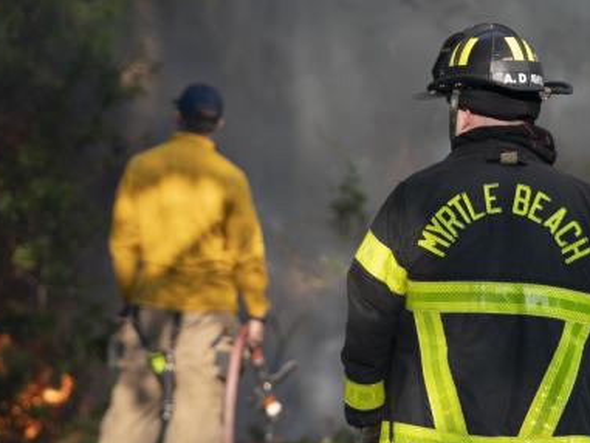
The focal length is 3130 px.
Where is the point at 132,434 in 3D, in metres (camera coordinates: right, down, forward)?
(-0.73, 0.96, 14.13)

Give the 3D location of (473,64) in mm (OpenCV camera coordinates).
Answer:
(425, -375, 7481)

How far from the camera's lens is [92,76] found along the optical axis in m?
17.7

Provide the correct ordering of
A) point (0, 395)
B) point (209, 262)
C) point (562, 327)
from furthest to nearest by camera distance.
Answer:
point (0, 395) → point (209, 262) → point (562, 327)

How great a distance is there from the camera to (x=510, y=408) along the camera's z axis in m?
7.11

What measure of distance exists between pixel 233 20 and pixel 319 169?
1.06m

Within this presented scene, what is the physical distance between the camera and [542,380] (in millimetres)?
7117

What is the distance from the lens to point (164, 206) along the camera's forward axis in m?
14.0

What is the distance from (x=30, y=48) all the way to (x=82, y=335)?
1666 mm

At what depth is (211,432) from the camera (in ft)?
45.8

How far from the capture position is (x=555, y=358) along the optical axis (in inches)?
281

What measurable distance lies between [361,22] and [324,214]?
49.7 inches

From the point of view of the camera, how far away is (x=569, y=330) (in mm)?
7168

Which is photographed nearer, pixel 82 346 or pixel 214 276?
pixel 214 276

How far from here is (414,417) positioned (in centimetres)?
725

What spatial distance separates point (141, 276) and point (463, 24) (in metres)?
5.47

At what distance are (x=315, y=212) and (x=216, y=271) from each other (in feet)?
16.2

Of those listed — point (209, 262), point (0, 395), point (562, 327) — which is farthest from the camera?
point (0, 395)

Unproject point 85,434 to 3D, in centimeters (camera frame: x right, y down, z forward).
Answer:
(-116, 118, 1732)

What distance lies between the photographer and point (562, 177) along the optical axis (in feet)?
24.1

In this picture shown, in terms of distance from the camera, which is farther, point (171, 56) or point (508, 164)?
point (171, 56)

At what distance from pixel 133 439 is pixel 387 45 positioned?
569 cm
